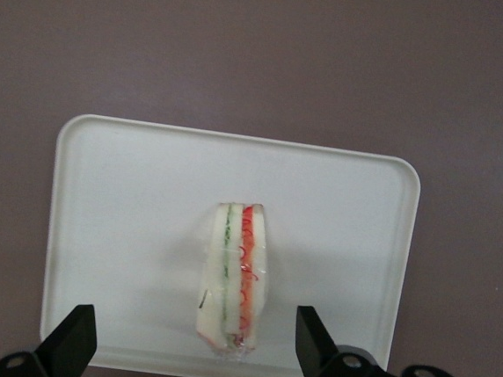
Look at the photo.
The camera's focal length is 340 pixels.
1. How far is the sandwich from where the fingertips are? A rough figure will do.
13 cm.
